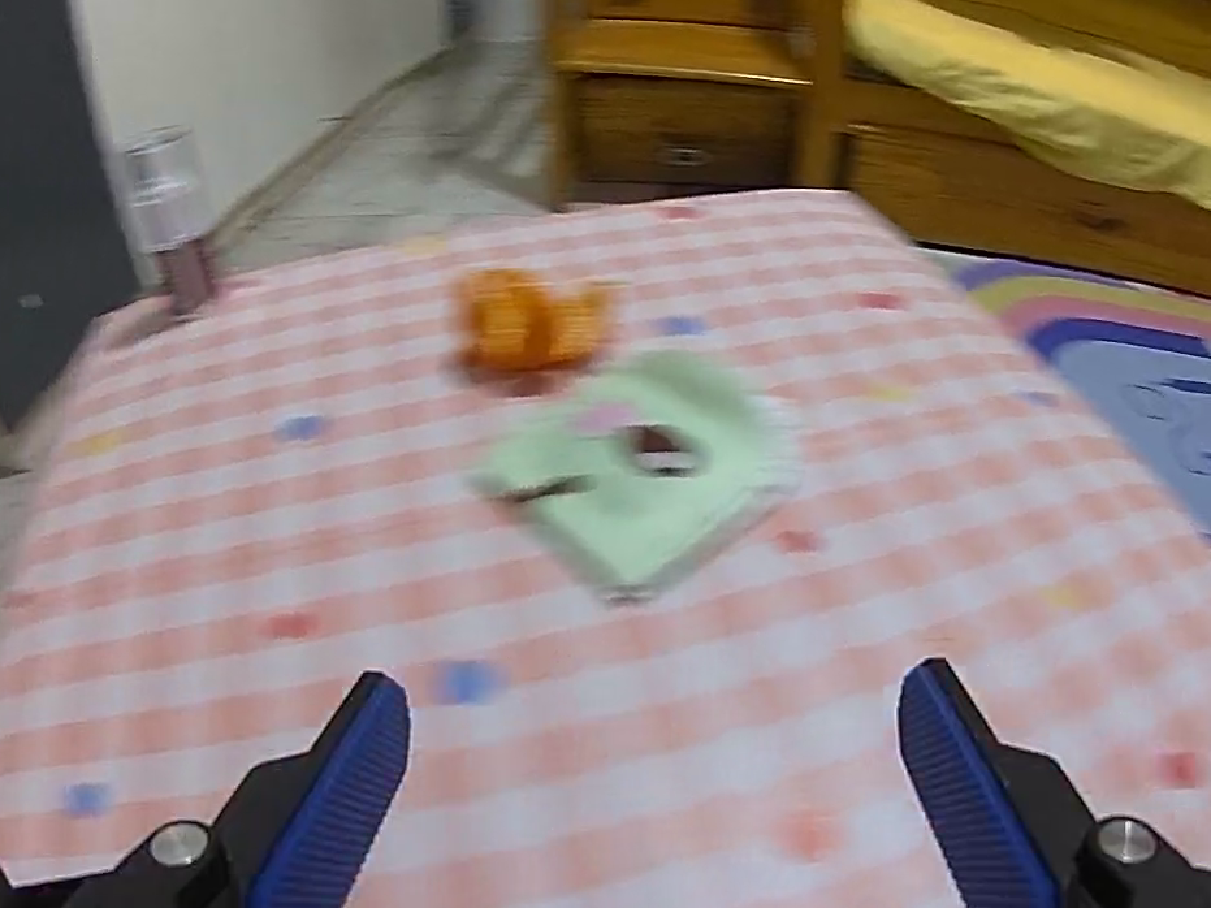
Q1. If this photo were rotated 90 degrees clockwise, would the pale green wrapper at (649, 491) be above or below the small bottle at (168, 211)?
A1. below

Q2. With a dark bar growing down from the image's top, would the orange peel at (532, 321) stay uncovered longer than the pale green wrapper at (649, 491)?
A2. no

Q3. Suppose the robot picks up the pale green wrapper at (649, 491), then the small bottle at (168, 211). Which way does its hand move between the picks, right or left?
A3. left

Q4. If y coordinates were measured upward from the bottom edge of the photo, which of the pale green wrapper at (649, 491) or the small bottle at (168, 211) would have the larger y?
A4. the small bottle

